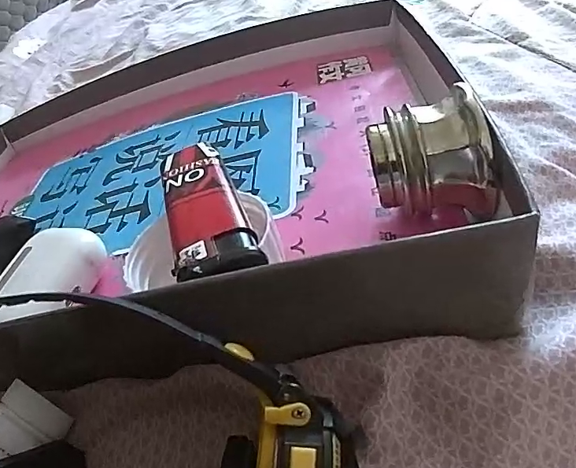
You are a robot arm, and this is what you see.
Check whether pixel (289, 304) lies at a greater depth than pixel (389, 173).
No.
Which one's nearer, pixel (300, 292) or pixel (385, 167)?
Pixel (300, 292).
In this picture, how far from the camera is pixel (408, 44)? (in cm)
25.3 centimeters.
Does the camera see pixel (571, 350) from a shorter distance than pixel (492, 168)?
Yes.
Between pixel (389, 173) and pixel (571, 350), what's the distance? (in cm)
7.0 centimeters.
